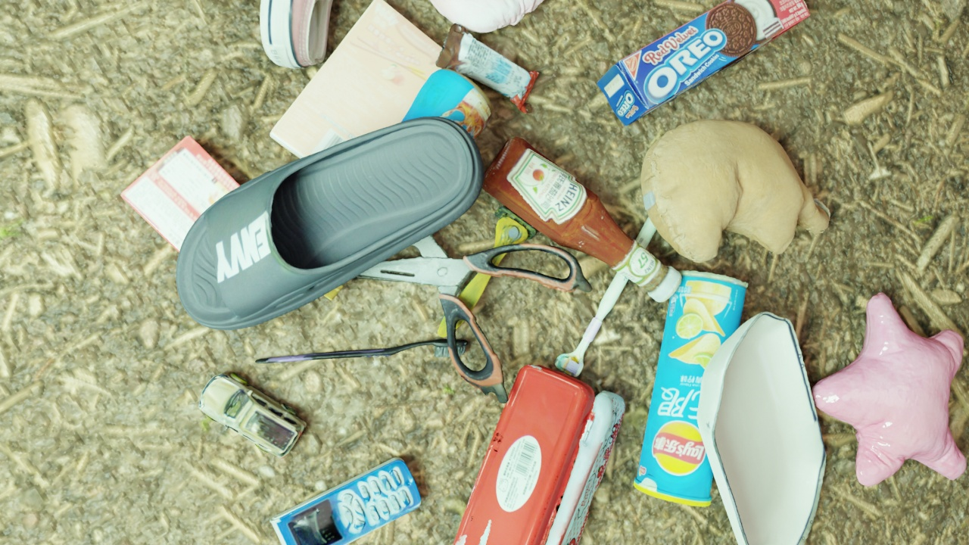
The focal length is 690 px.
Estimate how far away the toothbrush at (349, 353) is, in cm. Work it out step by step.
Edge pixels: (259, 358), (466, 348)
Physical size across the line of sight ≈ 18.6 cm
Size in the image = √((466 − 259)² + (358 − 348)²) = 207 px
Depth = focal length × physical size ÷ size in the image = 690 × 18.6 ÷ 207 = 62.0 cm
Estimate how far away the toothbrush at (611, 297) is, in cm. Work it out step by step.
Edge pixels: (647, 218), (566, 372)
Physical size across the line of sight ≈ 16.9 cm
Size in the image = √((647 − 566)² + (372 − 218)²) = 174 px
Depth = focal length × physical size ÷ size in the image = 690 × 16.9 ÷ 174 = 67.0 cm
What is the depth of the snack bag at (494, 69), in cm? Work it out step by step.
Edge pixels: (444, 42), (531, 90)
Physical size across the line of sight ≈ 9.1 cm
Size in the image = √((531 − 444)² + (90 − 42)²) = 99 px
Depth = focal length × physical size ÷ size in the image = 690 × 9.1 ÷ 99 = 63.4 cm
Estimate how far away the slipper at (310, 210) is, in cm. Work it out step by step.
Edge pixels: (179, 292), (475, 142)
Physical size across the line of sight ≈ 25.1 cm
Size in the image = √((475 − 179)² + (292 − 142)²) = 332 px
Depth = focal length × physical size ÷ size in the image = 690 × 25.1 ÷ 332 = 52.2 cm
